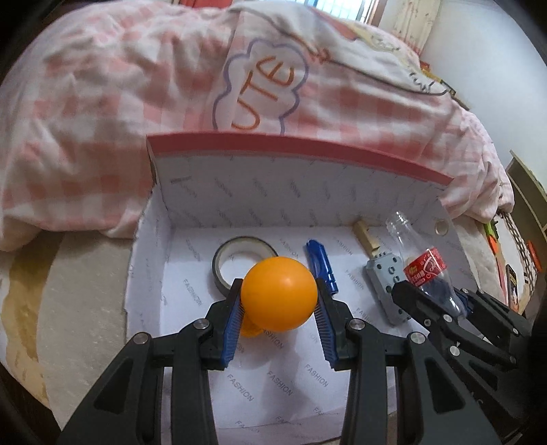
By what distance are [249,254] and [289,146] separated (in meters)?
0.087

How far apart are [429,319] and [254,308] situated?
10.5 cm

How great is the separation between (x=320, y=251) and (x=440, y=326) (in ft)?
0.364

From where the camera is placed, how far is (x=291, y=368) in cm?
12.1

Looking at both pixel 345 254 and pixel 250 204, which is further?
pixel 345 254

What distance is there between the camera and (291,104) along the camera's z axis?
15.3 cm

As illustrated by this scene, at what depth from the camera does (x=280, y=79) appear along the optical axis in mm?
143

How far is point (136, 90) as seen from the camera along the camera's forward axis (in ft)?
0.319

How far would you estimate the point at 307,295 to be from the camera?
9.5 cm

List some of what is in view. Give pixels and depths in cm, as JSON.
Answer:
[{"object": "orange ball", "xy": [278, 293], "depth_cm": 8.9}, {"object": "tape roll", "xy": [236, 253], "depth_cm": 16.3}, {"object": "wooden peg", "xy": [365, 237], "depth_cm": 19.3}, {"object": "white cardboard box", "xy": [273, 198], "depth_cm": 16.2}, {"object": "grey block", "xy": [384, 284], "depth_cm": 16.0}]

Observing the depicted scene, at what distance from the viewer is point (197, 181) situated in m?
0.132

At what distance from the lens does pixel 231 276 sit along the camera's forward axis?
0.153m

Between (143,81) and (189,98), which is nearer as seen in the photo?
(143,81)

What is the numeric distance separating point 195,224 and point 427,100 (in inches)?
10.57

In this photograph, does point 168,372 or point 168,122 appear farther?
point 168,122

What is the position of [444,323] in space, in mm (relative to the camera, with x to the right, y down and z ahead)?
(94, 53, 82)

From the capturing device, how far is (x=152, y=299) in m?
0.114

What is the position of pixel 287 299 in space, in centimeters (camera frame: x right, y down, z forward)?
(0.4, 3.1, 8.9)
